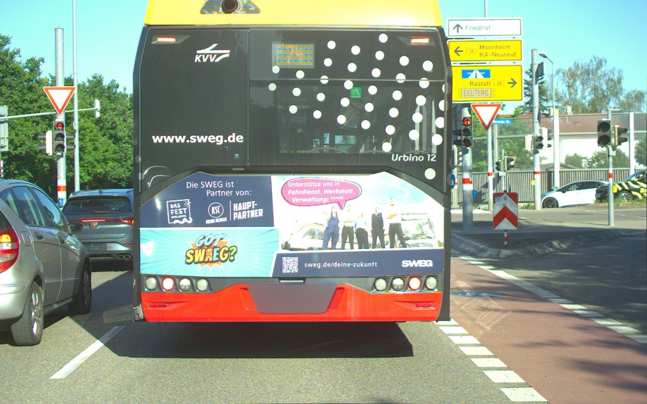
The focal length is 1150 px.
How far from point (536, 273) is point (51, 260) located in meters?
9.98

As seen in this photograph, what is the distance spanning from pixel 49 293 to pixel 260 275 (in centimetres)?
297

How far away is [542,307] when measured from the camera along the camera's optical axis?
1419 centimetres

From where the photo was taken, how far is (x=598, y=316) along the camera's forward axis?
520 inches

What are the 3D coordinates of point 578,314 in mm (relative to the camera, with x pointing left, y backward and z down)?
(-2993, -13467, 1353)

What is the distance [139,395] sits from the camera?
8640mm

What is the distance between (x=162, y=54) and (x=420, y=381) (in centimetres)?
325

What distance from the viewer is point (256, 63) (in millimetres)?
9066

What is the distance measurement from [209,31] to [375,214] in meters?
1.95

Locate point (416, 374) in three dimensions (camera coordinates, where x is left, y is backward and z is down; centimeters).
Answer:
(-76, -927, 141)

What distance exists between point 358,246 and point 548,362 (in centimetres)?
210

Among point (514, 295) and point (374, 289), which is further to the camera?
point (514, 295)

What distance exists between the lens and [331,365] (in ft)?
31.7

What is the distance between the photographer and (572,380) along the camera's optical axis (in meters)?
8.95

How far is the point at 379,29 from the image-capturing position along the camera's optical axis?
905 centimetres

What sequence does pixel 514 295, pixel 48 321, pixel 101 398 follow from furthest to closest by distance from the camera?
1. pixel 514 295
2. pixel 48 321
3. pixel 101 398

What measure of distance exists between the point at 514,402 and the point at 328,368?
1889mm

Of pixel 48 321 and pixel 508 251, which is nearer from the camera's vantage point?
pixel 48 321

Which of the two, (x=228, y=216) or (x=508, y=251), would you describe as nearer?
(x=228, y=216)

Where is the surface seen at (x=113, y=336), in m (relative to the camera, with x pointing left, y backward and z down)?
(2.06, -11.44, 1.37)

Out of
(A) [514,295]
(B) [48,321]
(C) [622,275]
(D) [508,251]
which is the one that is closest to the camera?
(B) [48,321]

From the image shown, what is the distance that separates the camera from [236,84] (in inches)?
356

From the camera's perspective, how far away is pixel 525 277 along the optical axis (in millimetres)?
18408
